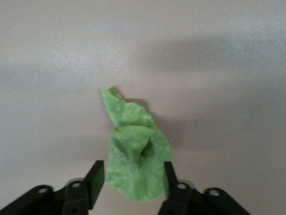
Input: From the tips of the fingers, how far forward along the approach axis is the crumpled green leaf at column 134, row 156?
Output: Around 0.7 in to go.
